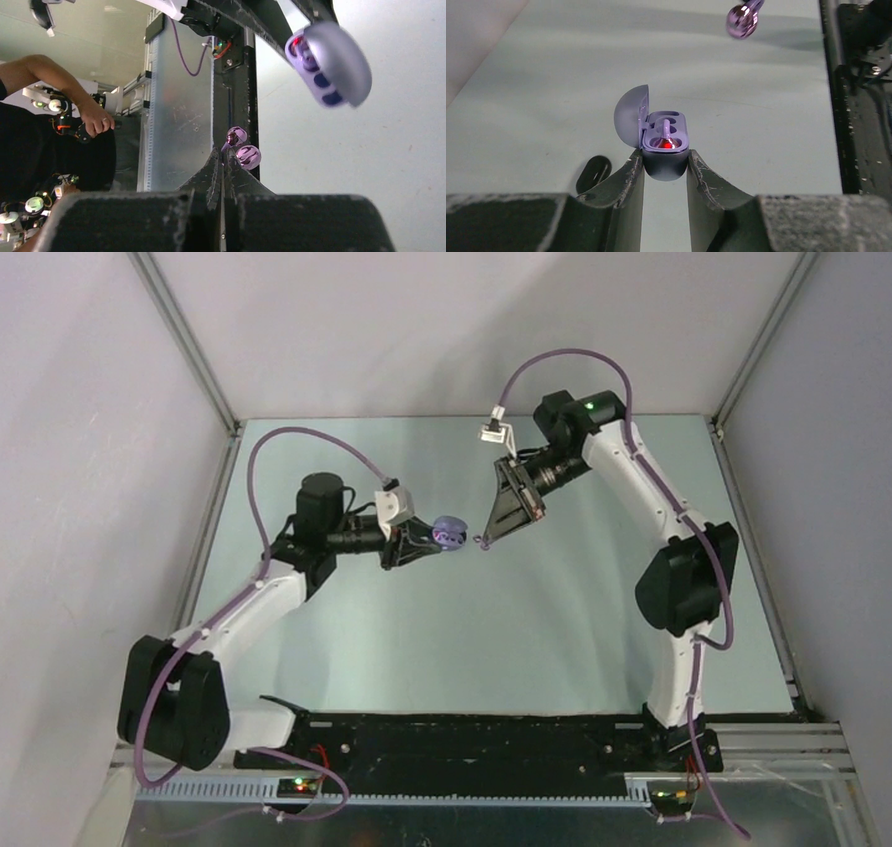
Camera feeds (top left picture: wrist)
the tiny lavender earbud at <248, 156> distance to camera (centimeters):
15
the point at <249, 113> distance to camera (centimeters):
49
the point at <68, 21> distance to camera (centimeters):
149
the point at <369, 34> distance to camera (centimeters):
33
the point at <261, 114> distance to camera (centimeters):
46
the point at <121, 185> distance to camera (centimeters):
91
